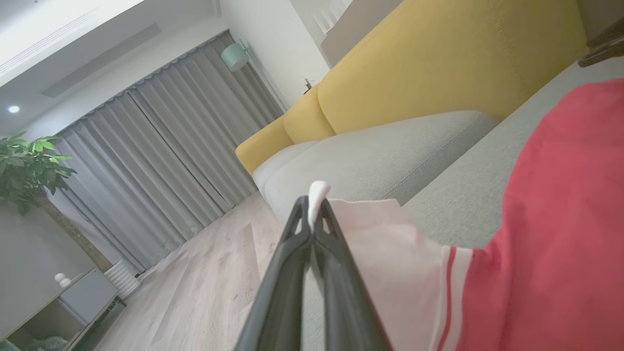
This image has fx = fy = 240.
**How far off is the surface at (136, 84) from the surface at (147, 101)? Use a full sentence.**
The vector from the surface at (147, 101) to the surface at (136, 84) has a length of 9.2 inches.

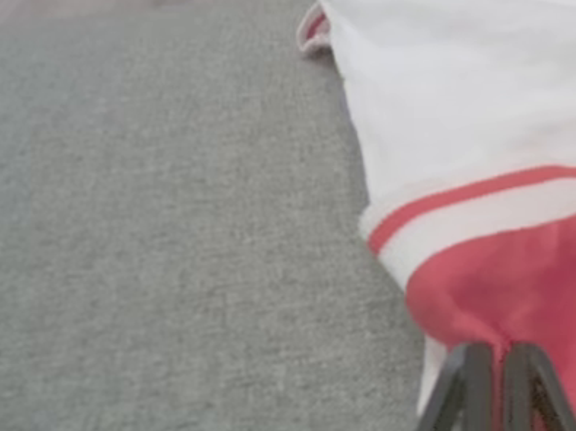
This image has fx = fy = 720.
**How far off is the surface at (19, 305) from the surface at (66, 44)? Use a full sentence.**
The vector from the surface at (66, 44) to the surface at (19, 305) has a length of 5.4 inches.

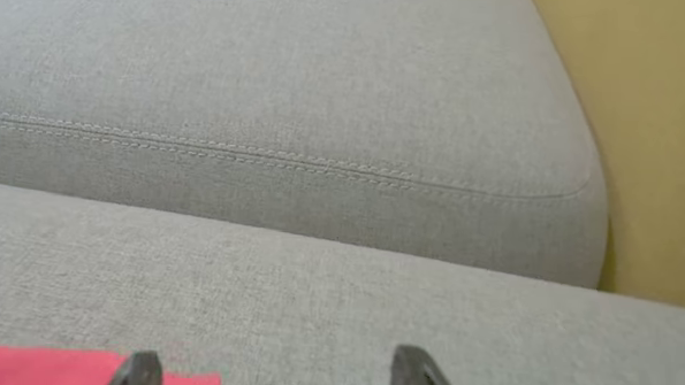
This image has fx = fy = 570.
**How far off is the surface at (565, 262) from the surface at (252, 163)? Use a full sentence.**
The vector from the surface at (252, 163) to the surface at (565, 262) has a length of 8.6 inches.

